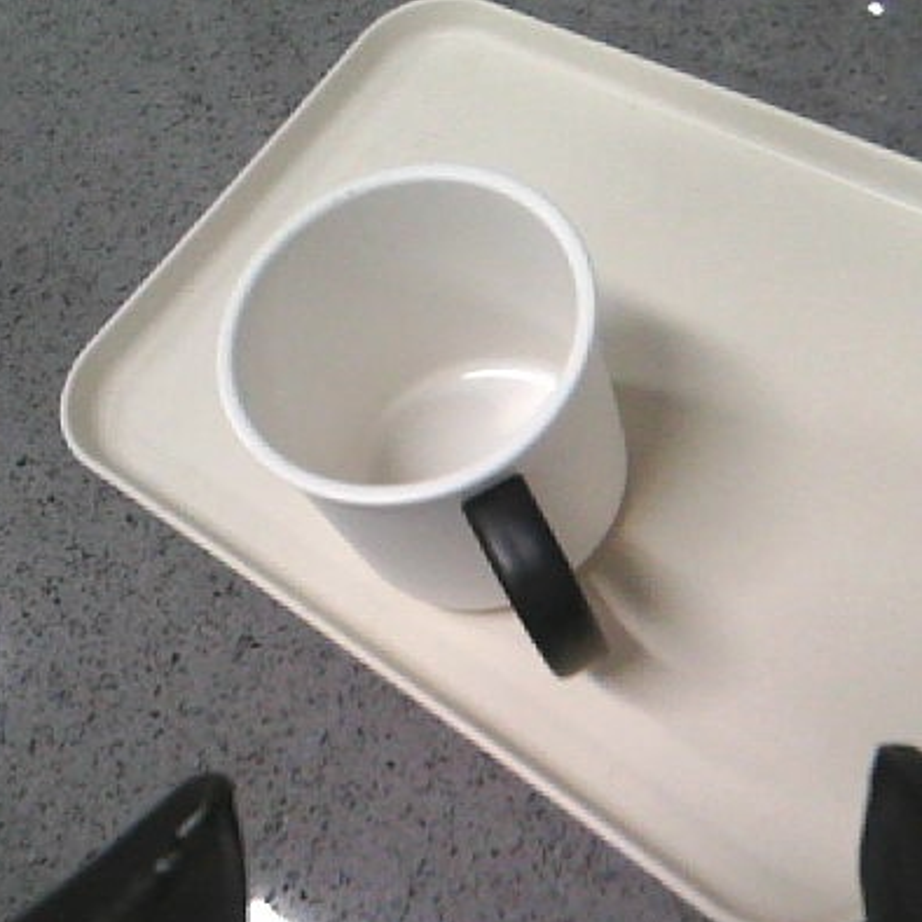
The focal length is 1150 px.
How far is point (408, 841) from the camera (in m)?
0.31
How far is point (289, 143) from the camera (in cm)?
41.8
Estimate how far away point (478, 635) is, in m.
0.33
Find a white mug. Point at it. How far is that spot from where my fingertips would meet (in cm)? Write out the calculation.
Where the fingertips would meet: at (572, 848), depth ≈ 11.7 cm
White mug: at (413, 370), depth ≈ 35.2 cm
Ahead = object depth - fingertip depth = 35.2 - 11.7 = 23.5 cm
Right of the fingertips ≈ -4.3 cm
Down from the fingertips ≈ -8.1 cm
Total distance = sqrt(ahead^2 + right^2 + down^2) = sqrt(23.5^2 + (-4.3)^2 + (-8.1)^2) = 25.2 cm
